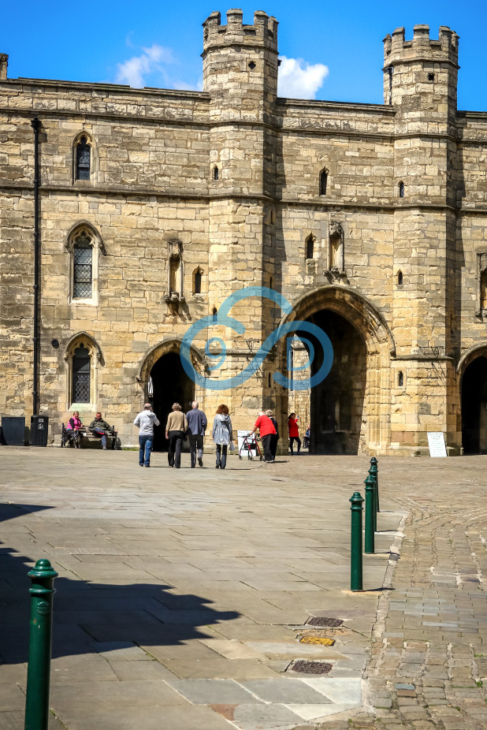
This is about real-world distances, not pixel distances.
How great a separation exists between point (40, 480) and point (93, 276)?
12651 millimetres

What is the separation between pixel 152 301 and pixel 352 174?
7.11 m

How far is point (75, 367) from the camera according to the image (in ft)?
95.4

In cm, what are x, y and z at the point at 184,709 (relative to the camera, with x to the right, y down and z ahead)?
(-32, 186, 564)

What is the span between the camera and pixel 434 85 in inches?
1203

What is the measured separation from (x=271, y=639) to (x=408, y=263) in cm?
2425

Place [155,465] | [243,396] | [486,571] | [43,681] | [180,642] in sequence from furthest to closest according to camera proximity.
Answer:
[243,396], [155,465], [486,571], [180,642], [43,681]

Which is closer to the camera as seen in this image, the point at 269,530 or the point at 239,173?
the point at 269,530

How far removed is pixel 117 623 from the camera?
7.54m

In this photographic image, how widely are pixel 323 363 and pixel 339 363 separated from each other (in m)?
1.07

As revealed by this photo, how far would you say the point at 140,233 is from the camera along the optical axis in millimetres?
29390

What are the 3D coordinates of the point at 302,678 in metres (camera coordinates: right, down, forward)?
(0.36, 1.90, 6.32)

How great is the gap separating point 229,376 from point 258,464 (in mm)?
4489

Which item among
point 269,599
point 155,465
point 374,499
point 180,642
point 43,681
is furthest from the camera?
point 155,465

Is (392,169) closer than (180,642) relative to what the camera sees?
No

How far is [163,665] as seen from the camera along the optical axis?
6.50 metres

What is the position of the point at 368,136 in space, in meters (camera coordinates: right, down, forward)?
(3.73, -6.81, 30.68)

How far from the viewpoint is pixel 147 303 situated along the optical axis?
96.5 ft

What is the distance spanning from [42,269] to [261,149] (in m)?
7.02

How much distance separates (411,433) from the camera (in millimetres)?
30252

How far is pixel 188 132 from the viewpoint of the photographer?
29609 mm

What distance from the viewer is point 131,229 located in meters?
29.3

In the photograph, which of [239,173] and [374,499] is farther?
[239,173]
